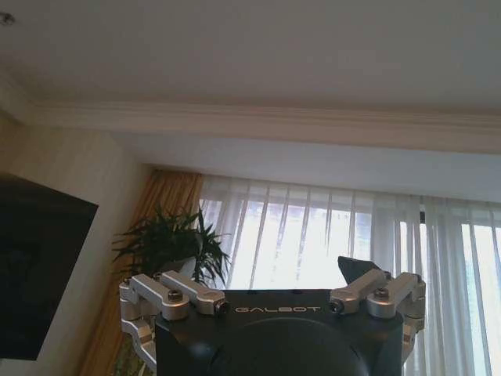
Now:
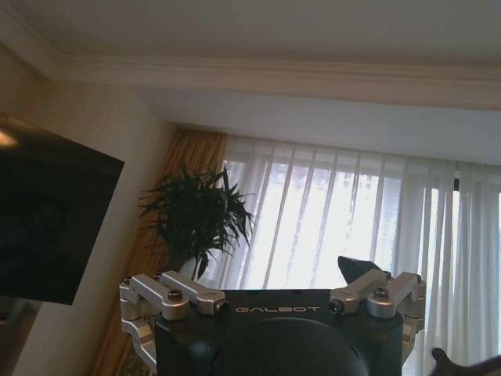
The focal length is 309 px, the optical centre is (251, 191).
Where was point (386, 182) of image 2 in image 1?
[357, 216]
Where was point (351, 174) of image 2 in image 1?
[324, 210]
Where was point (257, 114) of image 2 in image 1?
[230, 156]
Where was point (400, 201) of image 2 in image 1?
[371, 235]
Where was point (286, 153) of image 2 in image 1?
[261, 191]
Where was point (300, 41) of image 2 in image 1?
[268, 89]
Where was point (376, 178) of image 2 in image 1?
[348, 213]
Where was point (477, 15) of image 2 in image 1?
[420, 69]
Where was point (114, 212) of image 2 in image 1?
[87, 257]
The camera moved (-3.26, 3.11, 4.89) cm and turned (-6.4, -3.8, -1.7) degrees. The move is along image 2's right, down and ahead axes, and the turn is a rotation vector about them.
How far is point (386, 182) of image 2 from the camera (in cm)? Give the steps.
Match in image 1: (357, 216)
Lens distortion: small
With the camera's turn undone = (357, 216) rotated by (6.4, 3.8, 1.7) degrees = (380, 185)
Parallax in x = 380 − 386 = -6 px, too small to triangulate
Depth by eye ≈ 254.2 cm
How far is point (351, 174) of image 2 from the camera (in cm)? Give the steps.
Match in image 1: (324, 210)
Lens distortion: small
With the camera's turn undone = (324, 210) rotated by (6.4, 3.8, 1.7) degrees = (346, 178)
Parallax in x = 346 − 351 = -5 px, too small to triangulate
Depth by eye ≈ 262.3 cm
